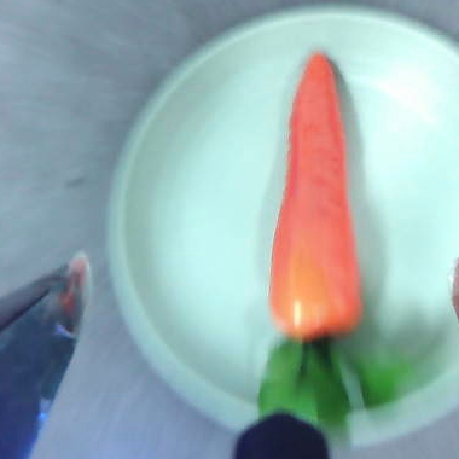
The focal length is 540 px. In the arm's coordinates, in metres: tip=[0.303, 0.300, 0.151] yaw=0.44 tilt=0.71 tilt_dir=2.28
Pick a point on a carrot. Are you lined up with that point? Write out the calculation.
Carrot: at (315, 302)
Where the gripper would land if lowered straight down: (323, 303)
Error right in the image: about -0.003 m
Error up in the image: about 0.000 m
Image right, in the arm's axes = (cos(yaw), sin(yaw)) = (cos(0.44), sin(0.44)) = (0.905, 0.426)
Image up, in the arm's axes = (-sin(yaw), cos(yaw)) = (-0.426, 0.905)
Move = error right * image right + error up * image up = -0.003 * (0.905, 0.426) + 0.000 * (-0.426, 0.905) = (-0.003, -0.001) m
Goal = tip + move = (0.303, 0.300) + (-0.003, -0.001) = (0.300, 0.299) m
Distance to move = sqrt((-0.003)^2 + (-0.001)^2) = 0.003 m
Lined up (within 0.02 m)? 0.003 < 0.02, so yes
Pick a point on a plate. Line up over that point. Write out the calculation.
Plate: at (447, 176)
Where the gripper would land if lowered straight down: (323, 303)
Error right in the image: about 0.057 m
Error up in the image: about 0.060 m
Image right, in the arm's axes = (cos(yaw), sin(yaw)) = (cos(0.44), sin(0.44)) = (0.905, 0.426)
Image up, in the arm's axes = (-sin(yaw), cos(yaw)) = (-0.426, 0.905)
Move = error right * image right + error up * image up = 0.057 * (0.905, 0.426) + 0.060 * (-0.426, 0.905) = (0.026, 0.079) m
Goal = tip + move = (0.303, 0.300) + (0.026, 0.079) = (0.329, 0.379) m
Distance to move = sqrt(0.026^2 + 0.079^2) = 0.083 m
Lined up before the move (within 0.02 m)? 0.083 >= 0.02, so no
